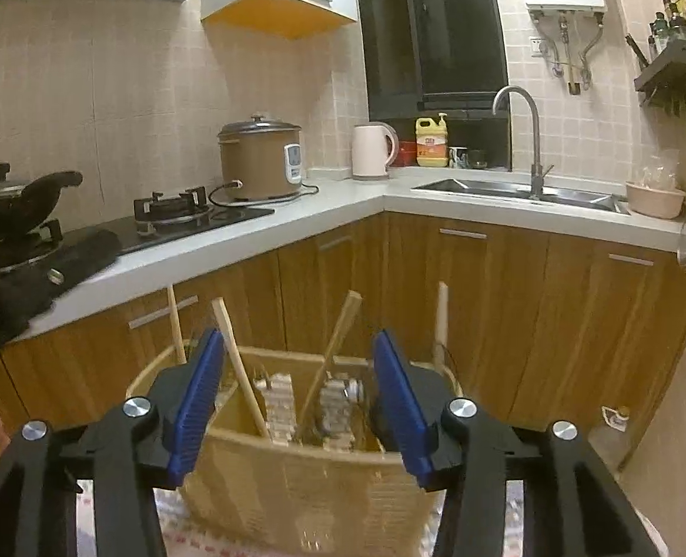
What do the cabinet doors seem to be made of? They seem to be made of wood or a wood-look laminate.
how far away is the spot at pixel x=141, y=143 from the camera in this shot Maybe 981 mm.
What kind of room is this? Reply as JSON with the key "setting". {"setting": "kitchen"}
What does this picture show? A two-fingered gripper with blue pads is in front of a yellowish basket holding several sticks, with counters, cabinets and a sink behind it.
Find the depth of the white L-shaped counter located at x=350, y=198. It's roughly 1033 mm from the lens.
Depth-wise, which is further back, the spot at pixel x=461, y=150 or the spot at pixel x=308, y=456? The spot at pixel x=461, y=150.
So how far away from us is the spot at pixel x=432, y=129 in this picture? 1521 mm from the camera.
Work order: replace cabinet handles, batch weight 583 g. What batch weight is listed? 583 g
